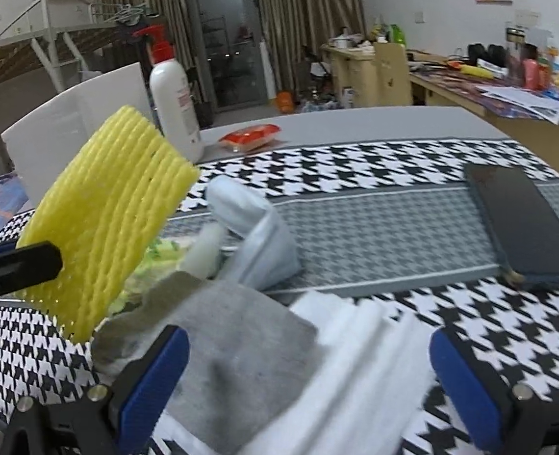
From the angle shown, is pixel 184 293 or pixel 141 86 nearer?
pixel 184 293

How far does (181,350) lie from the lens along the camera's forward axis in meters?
0.103

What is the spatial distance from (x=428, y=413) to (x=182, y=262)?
0.165 metres

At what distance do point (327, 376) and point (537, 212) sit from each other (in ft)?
0.696

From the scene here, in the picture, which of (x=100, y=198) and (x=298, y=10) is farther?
(x=298, y=10)

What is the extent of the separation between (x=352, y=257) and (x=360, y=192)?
86 millimetres

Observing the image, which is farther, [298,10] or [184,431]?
[298,10]

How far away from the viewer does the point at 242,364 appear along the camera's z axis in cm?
12.2

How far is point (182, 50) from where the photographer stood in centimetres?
313.8

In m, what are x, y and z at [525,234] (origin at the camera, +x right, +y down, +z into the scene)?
(0.176, 0.003, 0.163)

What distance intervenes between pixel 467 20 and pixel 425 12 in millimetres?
541

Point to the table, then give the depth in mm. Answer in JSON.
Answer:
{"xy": [406, 213], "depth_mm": 227}

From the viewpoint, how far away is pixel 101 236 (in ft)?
0.394

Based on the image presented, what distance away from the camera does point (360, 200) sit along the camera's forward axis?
25.1 centimetres

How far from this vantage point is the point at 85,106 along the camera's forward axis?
270 mm

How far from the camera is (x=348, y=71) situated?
2273mm

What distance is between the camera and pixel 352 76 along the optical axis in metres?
1.824

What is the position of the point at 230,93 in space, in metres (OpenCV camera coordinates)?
(-0.683, -1.787, 3.701)
